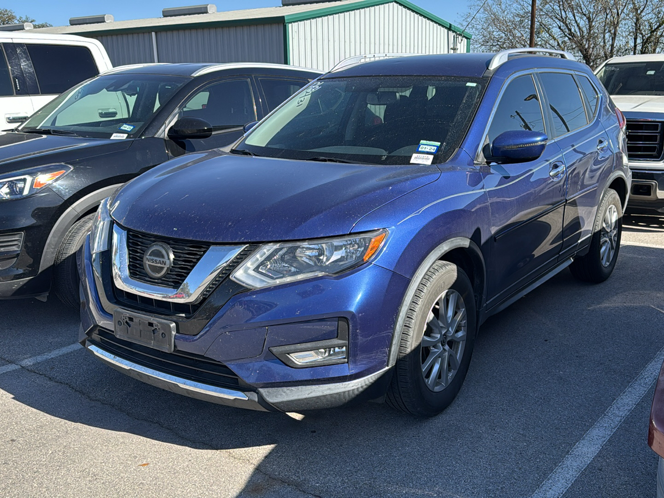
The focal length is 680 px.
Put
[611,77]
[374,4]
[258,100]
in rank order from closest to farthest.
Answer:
[258,100] < [611,77] < [374,4]

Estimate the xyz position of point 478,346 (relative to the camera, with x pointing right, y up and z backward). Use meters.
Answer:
(0.94, -0.63, -4.30)

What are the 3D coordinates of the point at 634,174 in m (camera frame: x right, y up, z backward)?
(3.30, 0.81, -7.25)

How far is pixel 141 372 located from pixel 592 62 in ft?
91.6

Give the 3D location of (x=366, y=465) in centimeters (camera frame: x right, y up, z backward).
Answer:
(15, -96, -299)

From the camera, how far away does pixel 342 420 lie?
340 centimetres

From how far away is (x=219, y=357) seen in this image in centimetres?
285

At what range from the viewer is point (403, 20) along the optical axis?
2570 cm

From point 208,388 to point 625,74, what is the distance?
8262 millimetres

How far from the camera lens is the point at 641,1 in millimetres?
25236

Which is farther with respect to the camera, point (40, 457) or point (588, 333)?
point (588, 333)

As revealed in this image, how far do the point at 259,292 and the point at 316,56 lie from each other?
20.6m

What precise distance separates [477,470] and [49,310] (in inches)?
138

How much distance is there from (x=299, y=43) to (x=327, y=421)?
64.0 feet

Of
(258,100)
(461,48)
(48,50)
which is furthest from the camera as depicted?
(461,48)

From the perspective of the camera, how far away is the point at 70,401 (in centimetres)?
361

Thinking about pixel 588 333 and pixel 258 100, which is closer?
pixel 588 333

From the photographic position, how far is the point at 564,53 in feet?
16.8

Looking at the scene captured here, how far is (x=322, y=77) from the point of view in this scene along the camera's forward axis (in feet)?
15.4

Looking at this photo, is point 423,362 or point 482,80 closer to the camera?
point 423,362

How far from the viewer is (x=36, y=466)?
9.84 feet

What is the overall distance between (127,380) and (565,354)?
2.62 metres

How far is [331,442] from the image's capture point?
126 inches
